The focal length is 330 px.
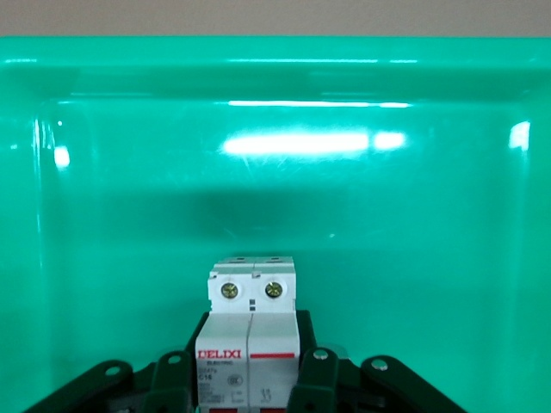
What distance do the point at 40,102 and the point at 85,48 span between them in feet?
0.18

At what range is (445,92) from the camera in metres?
0.18

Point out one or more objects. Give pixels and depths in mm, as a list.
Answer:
- circuit breaker (250, 314): 136 mm
- tray floor (129, 215): 196 mm

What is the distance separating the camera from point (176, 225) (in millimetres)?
196

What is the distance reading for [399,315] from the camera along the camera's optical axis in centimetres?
20.0

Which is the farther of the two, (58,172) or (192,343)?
(58,172)

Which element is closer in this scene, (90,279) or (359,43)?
(359,43)

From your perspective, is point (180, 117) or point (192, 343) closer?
point (192, 343)

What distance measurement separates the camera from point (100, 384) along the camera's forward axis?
101 millimetres

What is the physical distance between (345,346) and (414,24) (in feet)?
0.62

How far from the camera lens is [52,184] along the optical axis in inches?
7.65

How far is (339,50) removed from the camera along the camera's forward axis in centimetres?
15.4

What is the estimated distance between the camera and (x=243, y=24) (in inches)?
7.26

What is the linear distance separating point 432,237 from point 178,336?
164 mm

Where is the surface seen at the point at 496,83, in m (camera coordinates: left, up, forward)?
(-0.112, 0.064, 0.168)

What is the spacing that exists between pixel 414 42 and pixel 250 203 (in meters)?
0.12

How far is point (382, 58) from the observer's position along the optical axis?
6.17 inches

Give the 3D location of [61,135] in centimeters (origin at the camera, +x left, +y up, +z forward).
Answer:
(12.5, 4.2, 19.1)
